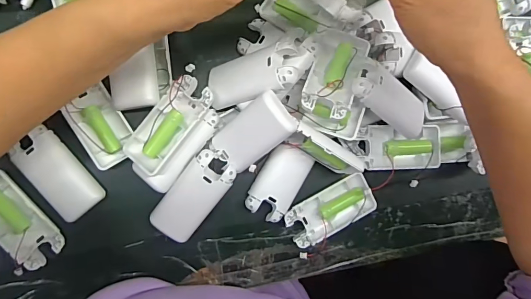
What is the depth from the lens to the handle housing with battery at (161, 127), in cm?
35.1
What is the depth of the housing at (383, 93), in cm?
35.3
